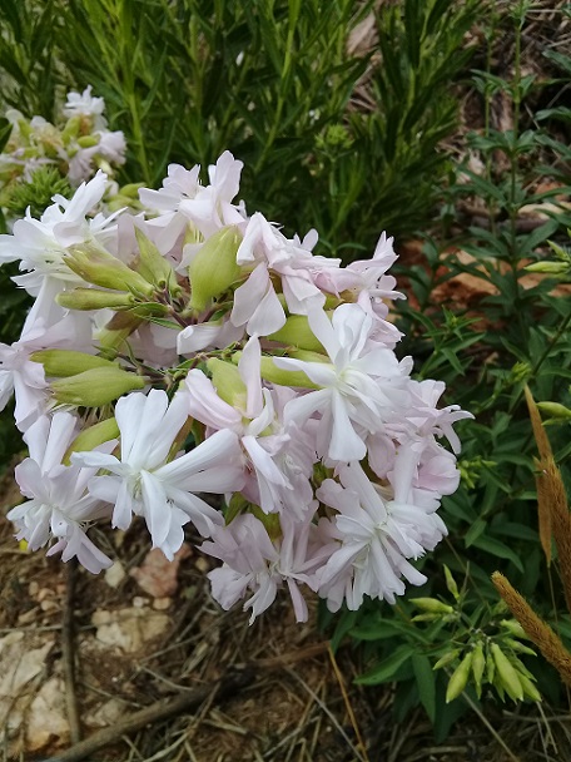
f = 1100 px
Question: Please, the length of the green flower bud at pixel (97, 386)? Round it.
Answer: 2 centimetres

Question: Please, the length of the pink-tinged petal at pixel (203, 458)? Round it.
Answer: 2 centimetres

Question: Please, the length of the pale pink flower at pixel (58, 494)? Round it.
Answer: 4 centimetres

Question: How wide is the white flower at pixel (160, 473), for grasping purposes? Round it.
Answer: 4 centimetres

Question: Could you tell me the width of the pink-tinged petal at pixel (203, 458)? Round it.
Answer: 1 centimetre

